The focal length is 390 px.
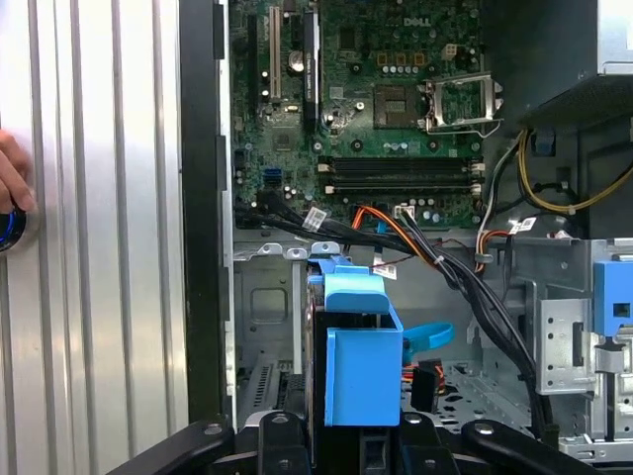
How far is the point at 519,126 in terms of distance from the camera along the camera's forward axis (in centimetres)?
36.5

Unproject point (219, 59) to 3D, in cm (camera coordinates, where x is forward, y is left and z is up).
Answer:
(22.5, 5.5, 10.5)

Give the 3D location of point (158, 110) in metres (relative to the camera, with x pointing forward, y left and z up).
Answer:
(0.394, 0.157, 0.133)

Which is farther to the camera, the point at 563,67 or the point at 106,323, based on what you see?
the point at 106,323

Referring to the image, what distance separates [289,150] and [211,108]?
0.530 ft

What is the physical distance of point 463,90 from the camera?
38.4 centimetres

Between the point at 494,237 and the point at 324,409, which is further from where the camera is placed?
the point at 494,237

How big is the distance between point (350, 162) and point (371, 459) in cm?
30.3

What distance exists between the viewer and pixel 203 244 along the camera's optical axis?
0.729ft

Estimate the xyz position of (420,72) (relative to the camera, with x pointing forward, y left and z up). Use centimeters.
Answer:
(38.3, -10.5, 16.6)

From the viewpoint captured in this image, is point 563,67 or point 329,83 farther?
point 329,83

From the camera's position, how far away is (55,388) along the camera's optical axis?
1.287 ft

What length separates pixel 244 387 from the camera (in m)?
0.336

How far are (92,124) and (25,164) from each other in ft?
0.253

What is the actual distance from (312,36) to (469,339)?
0.290 m

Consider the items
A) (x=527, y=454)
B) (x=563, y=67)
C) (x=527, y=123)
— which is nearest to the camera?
(x=527, y=454)

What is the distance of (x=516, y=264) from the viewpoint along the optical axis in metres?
0.328

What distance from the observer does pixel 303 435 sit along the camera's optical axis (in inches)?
4.02

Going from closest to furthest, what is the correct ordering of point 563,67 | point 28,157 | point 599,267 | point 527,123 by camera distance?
point 599,267 < point 563,67 < point 527,123 < point 28,157

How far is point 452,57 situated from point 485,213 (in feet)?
0.505

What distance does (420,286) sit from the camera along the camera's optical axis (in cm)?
40.7

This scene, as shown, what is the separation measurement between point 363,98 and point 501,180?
0.163 m

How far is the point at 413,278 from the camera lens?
0.407 m
